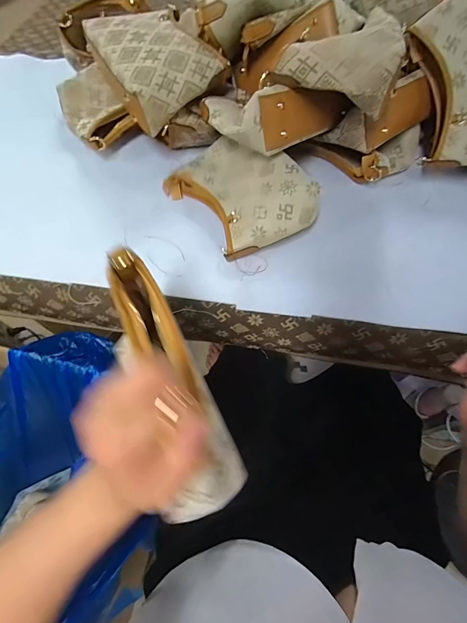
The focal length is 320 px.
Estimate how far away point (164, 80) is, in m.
0.47
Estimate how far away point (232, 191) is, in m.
0.47
